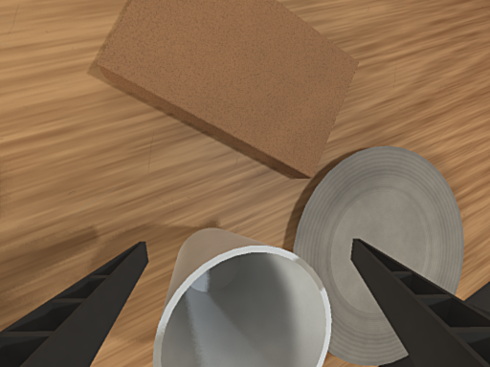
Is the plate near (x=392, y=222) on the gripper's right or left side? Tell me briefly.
My answer: right.
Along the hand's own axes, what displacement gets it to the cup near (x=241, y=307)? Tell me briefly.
0.005 metres to the left, 0.077 metres down and 0.045 metres forward from the fingertips.
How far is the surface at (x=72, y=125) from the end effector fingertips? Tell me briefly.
0.166 metres in a straight line.
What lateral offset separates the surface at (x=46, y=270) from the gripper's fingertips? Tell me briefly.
For the surface at (x=46, y=270): 0.149 metres to the left.
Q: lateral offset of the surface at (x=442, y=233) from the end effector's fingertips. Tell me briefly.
It comes to 0.233 metres to the right.
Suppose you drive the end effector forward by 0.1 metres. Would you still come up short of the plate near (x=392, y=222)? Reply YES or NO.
YES
